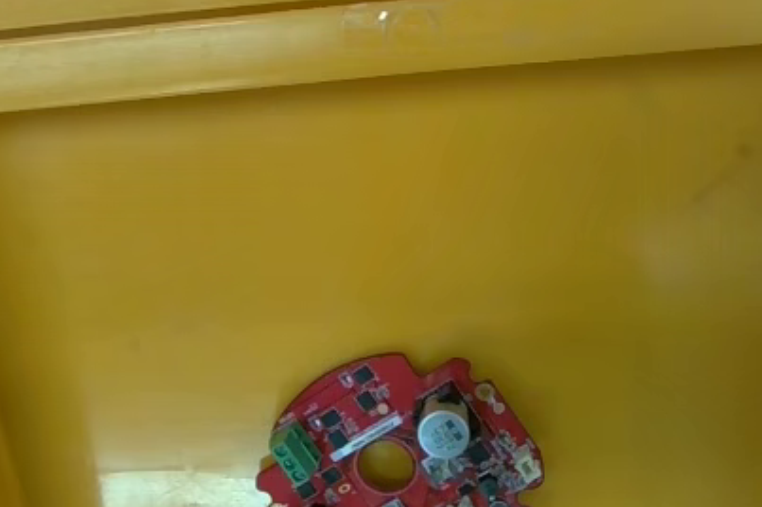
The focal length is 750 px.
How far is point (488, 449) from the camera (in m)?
0.237
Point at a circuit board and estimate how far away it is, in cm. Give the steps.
Location: (469, 466)
Edge pixels: (264, 468), (520, 491)
Size in the image = √((520 − 264)² + (491 − 468)²) = 257 px
Physical size ≈ 8.5 cm
Distance from the camera = focal length × physical size / size in the image = 750 × 8.5 / 257 = 24.8 cm
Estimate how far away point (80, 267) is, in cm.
24.0
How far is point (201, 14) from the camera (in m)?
0.152
